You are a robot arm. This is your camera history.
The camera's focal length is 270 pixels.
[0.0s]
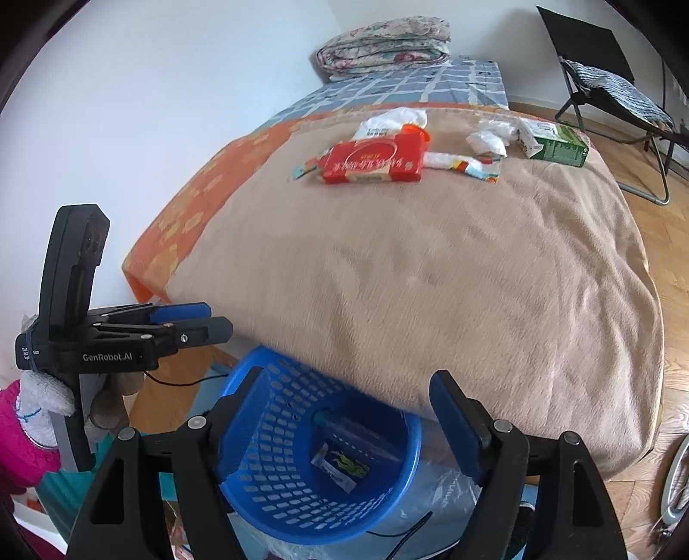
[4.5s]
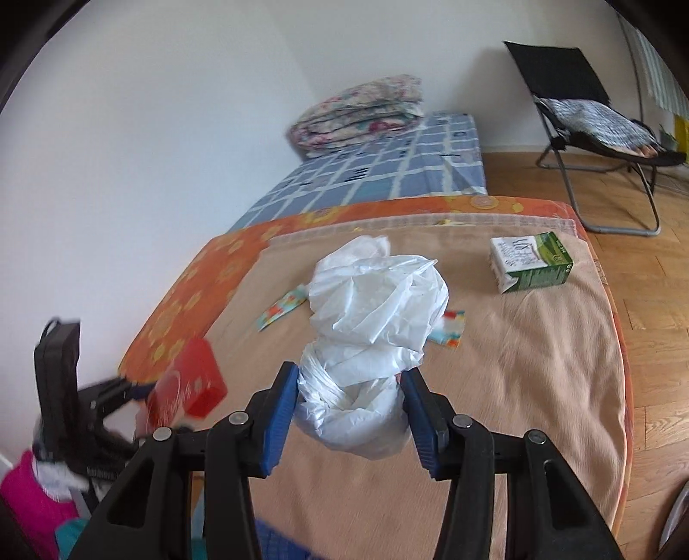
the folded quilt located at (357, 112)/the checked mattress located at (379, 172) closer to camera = the checked mattress
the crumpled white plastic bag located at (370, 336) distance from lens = 0.111 m
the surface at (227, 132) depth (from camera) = 0.982 m
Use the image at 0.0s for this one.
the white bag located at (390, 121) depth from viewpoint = 0.365 m
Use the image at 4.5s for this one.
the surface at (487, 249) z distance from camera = 0.356 m
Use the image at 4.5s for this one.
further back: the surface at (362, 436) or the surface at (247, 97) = the surface at (247, 97)
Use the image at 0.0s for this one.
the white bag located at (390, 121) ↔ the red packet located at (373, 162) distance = 0.131 m
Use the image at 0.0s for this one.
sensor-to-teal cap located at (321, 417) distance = 0.471 m
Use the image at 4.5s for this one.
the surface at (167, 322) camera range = 0.646 m
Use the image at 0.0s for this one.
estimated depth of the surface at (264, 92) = 0.926 m
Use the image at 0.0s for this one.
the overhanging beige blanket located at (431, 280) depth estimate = 0.228 m
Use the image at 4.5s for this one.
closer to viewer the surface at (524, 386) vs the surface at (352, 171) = the surface at (524, 386)
